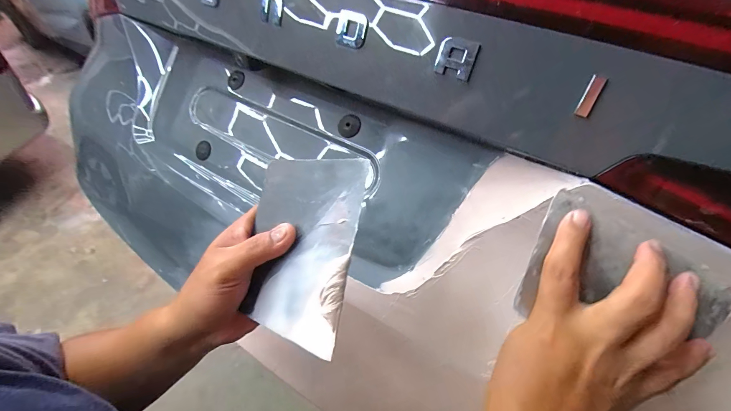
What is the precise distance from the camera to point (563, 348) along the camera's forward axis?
0.216 metres

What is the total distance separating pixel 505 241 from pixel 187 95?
0.519 m

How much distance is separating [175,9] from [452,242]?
0.551m

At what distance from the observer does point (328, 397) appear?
16.01 inches

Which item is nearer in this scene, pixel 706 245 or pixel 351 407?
pixel 706 245

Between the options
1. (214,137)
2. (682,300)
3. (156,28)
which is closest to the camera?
(682,300)

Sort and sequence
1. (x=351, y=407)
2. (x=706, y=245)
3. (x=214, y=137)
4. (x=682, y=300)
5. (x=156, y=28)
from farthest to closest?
1. (x=156, y=28)
2. (x=214, y=137)
3. (x=351, y=407)
4. (x=706, y=245)
5. (x=682, y=300)

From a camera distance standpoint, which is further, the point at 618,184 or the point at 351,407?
the point at 351,407

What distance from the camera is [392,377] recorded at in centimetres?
34.8

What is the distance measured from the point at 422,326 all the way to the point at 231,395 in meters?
1.471

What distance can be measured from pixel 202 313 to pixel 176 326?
3.8cm

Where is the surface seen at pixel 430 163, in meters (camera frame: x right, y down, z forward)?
(0.075, -0.049, 0.380)

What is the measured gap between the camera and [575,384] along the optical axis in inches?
8.30

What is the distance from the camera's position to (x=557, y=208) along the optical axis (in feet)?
0.818

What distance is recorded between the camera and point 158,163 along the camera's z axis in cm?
53.1

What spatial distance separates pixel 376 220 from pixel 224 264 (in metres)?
0.188

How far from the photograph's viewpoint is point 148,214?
59.4cm

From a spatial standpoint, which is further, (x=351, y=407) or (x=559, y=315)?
(x=351, y=407)

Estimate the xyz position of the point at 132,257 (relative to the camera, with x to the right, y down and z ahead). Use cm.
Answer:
(-147.4, 32.9, 207.9)

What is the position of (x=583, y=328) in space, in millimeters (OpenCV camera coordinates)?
(142, 80, 214)

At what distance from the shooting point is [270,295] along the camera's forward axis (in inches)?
10.29

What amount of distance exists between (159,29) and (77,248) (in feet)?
7.176

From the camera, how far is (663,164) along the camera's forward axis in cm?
25.0
